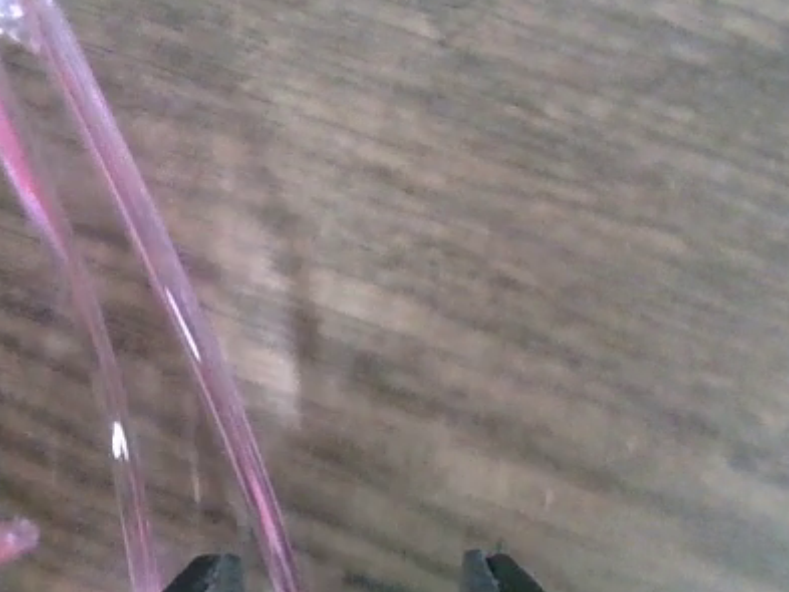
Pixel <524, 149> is 0.0 cm above the table.
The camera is 9.9 cm above the table.
